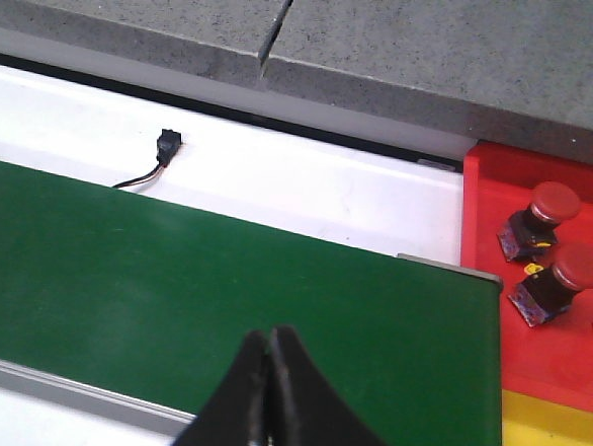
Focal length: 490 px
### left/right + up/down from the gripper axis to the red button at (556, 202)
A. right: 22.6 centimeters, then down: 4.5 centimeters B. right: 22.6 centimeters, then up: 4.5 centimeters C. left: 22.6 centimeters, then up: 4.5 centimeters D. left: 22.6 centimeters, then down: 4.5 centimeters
A

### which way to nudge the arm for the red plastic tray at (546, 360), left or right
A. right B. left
A

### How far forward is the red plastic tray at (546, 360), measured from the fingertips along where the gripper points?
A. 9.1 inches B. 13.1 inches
A

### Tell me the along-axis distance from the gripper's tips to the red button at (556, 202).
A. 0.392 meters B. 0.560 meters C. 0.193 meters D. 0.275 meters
D

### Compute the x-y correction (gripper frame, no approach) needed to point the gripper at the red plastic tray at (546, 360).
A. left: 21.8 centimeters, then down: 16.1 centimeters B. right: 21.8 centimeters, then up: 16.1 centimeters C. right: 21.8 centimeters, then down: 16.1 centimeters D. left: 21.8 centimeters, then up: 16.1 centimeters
C

